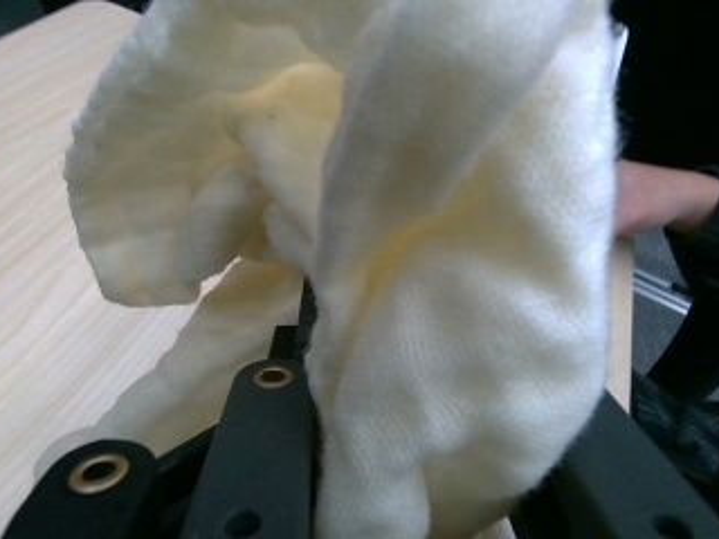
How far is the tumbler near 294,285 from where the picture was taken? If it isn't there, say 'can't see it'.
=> can't see it
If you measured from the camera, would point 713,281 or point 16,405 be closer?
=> Point 16,405
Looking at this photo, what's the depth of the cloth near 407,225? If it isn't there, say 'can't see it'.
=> 63 millimetres
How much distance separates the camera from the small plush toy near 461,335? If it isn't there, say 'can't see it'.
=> can't see it
